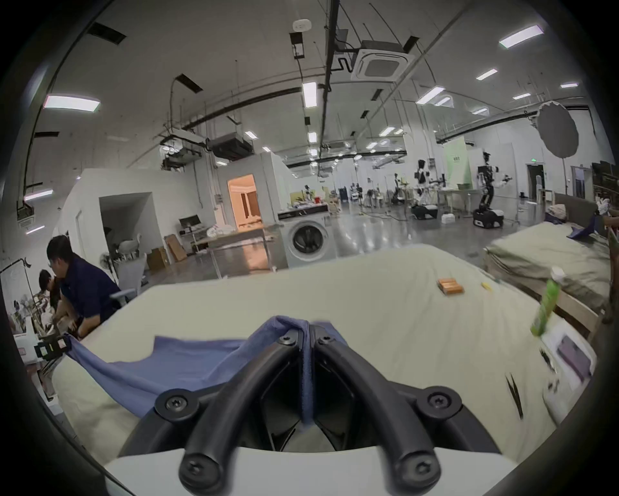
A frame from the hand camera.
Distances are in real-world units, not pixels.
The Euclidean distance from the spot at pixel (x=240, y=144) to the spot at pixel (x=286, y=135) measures 369.4 cm.
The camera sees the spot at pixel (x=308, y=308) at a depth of 60.8 cm.
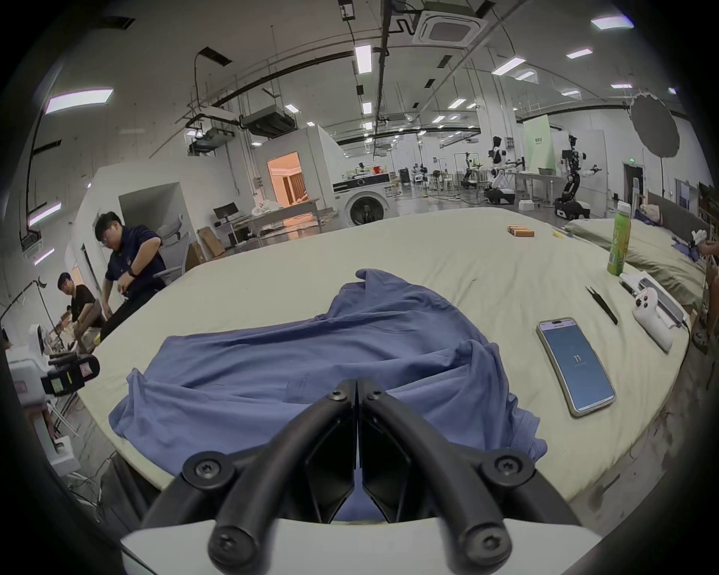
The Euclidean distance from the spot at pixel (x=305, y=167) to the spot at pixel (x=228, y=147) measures 271.2 cm.
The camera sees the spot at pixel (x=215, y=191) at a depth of 497.5 cm.
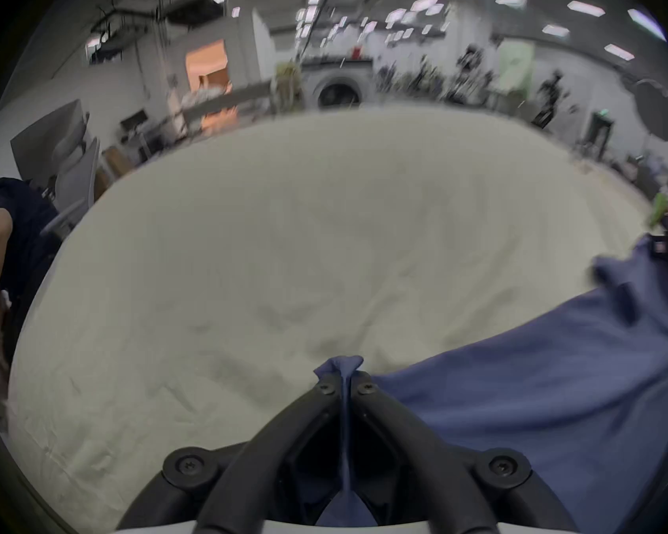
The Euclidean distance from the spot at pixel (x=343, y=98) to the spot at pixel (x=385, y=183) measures 181.4 cm.
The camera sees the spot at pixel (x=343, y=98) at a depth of 154.2 cm.
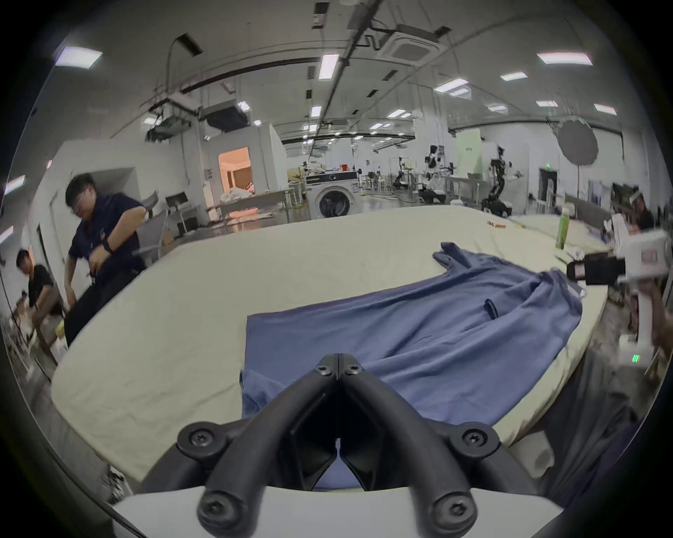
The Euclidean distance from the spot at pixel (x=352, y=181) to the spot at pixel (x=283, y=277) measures 189.8 cm.
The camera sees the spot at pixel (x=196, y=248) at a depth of 87.7 cm.
